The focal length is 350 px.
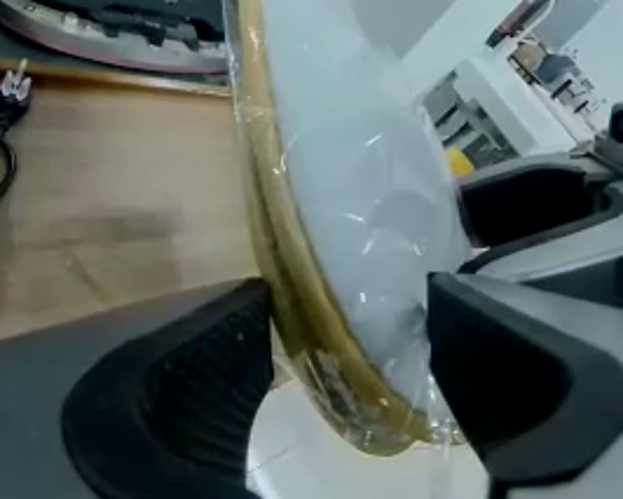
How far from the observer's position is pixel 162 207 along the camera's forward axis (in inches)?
11.02

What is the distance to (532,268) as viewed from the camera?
114 mm

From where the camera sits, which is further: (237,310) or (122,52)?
(122,52)

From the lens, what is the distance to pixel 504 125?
2.148 ft

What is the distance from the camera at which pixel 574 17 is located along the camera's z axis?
3.213 meters

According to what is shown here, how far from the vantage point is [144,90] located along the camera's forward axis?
295 mm

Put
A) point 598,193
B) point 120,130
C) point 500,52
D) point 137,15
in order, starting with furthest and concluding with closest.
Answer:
point 500,52
point 137,15
point 120,130
point 598,193

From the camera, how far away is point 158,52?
2.122 ft

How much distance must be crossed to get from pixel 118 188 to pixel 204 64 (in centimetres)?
61.9

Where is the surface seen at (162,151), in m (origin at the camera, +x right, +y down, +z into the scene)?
(-0.132, -0.079, 0.294)

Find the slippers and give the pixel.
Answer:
(324, 155)

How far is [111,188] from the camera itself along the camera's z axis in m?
0.260

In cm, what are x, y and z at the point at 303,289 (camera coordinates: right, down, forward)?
(-0.2, 1.1, 10.3)

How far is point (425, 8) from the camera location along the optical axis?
51.9 cm

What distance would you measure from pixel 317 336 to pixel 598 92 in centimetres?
481.9

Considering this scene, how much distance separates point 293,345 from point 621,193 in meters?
0.159

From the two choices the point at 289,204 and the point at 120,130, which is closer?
the point at 289,204

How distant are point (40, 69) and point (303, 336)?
0.974ft
